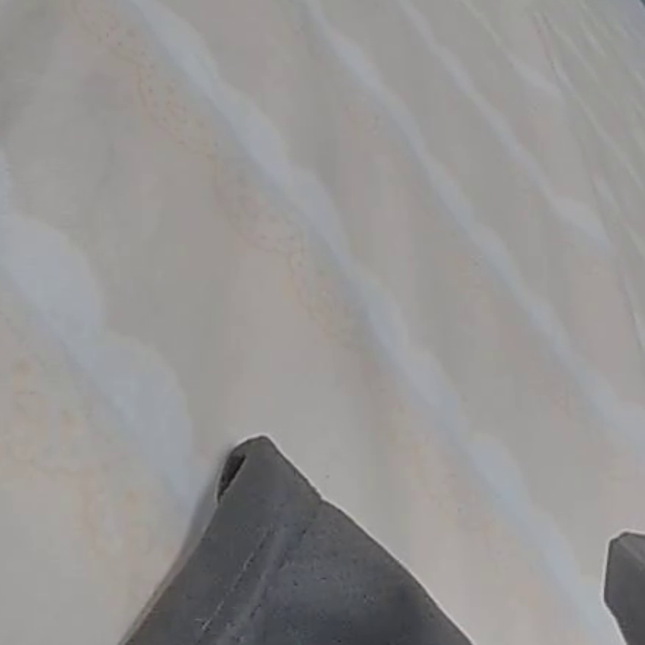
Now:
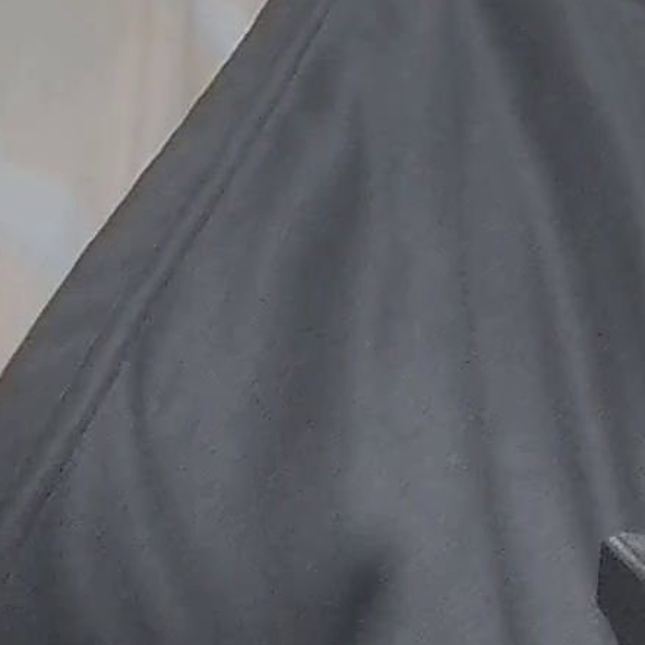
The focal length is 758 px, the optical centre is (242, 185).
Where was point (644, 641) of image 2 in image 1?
on the gripper
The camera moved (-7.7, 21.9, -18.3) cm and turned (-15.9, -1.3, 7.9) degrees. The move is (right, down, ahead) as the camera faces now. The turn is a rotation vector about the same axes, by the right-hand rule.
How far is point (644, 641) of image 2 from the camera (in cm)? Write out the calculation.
Same point in image 1: it moves with the camera, so can't triangulate
Depth by eye ≈ 7.7 cm
